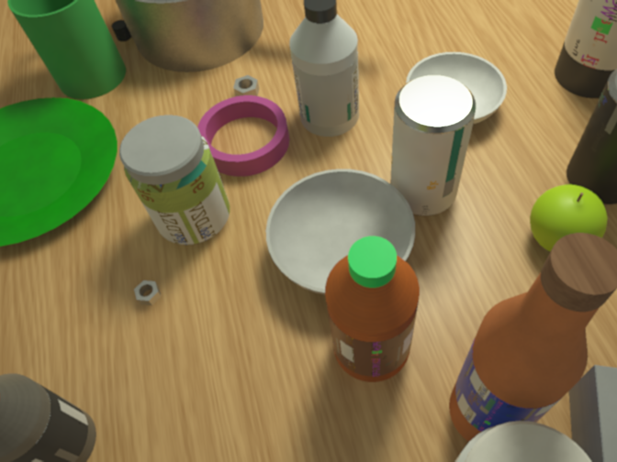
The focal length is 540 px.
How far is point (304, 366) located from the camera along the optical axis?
449 mm

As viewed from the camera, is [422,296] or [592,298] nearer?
[592,298]

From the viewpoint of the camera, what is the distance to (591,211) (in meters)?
0.438

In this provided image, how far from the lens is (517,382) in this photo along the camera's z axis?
28.3 cm

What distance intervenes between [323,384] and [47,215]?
322 mm

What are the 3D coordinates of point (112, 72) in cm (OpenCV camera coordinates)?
(-22.8, -18.5, 64.6)

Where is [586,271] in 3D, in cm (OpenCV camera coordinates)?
(11.6, 1.7, 22.0)

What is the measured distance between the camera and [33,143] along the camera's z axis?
61.5 cm

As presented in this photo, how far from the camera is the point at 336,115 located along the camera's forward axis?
0.560 metres

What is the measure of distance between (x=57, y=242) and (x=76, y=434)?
20.8 centimetres

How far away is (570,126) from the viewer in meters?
0.563

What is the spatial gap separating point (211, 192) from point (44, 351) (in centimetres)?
19.7

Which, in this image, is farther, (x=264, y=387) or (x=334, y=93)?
(x=334, y=93)

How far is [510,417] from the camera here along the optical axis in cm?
32.3

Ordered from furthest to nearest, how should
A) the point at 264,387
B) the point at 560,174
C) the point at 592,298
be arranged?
the point at 560,174 → the point at 264,387 → the point at 592,298

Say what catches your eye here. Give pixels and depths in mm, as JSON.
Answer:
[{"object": "can", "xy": [431, 141], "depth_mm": 427}, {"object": "bowl", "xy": [334, 223], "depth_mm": 519}, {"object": "jar", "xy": [175, 179], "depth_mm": 446}, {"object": "nut", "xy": [151, 296], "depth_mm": 487}]

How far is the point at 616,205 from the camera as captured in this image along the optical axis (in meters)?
0.504

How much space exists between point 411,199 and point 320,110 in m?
0.138
